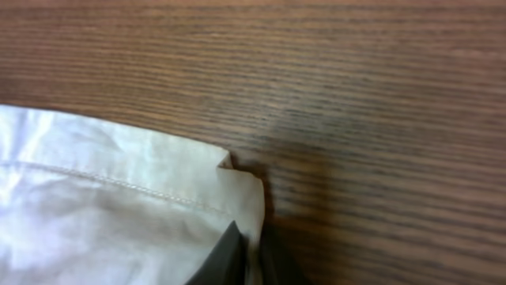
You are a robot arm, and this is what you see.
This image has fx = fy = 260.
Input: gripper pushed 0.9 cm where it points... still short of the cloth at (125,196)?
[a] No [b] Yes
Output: [b] Yes
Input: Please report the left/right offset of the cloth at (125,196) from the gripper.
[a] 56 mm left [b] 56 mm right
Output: [a] 56 mm left
